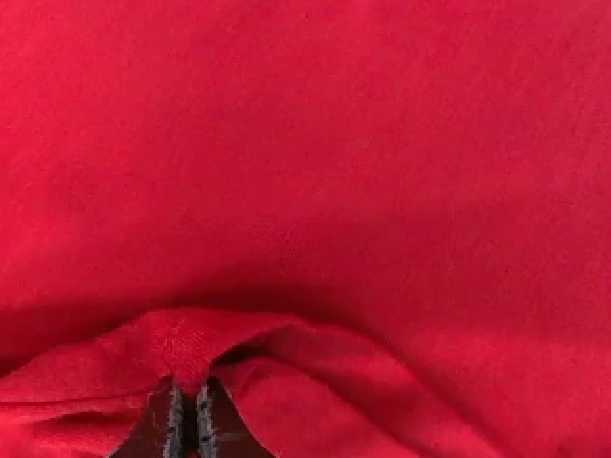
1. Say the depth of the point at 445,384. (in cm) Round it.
Along the camera's viewing axis, the point at 445,384 is 18 centimeters out.
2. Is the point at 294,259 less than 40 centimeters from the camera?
yes
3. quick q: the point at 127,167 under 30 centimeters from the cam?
yes
